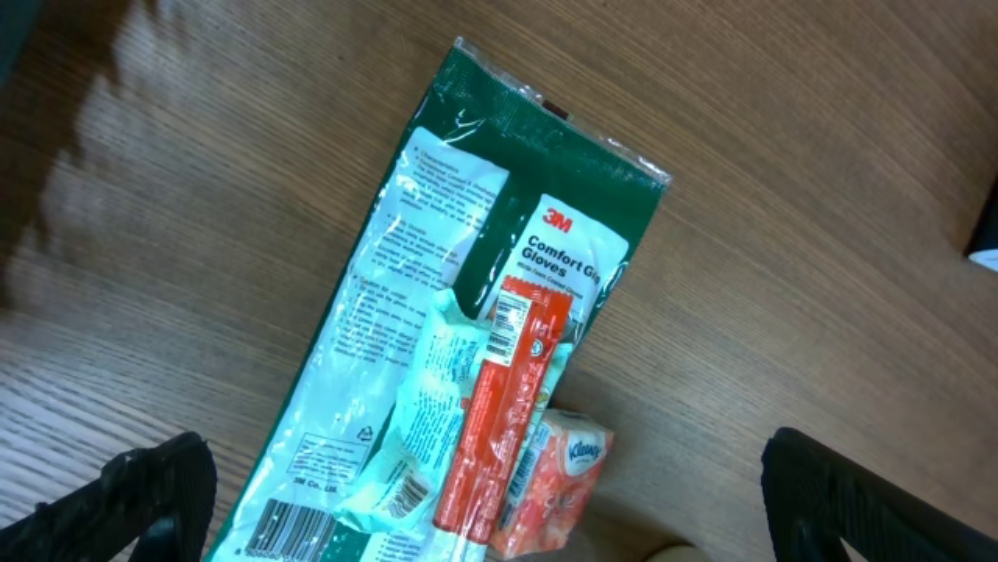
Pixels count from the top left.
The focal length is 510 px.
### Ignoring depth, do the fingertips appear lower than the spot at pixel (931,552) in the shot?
Nope.

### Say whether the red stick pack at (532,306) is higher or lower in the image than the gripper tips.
Higher.

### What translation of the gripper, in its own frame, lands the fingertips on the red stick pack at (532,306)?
15 millimetres to the right; 39 millimetres down; 131 millimetres forward.

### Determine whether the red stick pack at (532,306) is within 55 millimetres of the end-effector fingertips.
Nope.

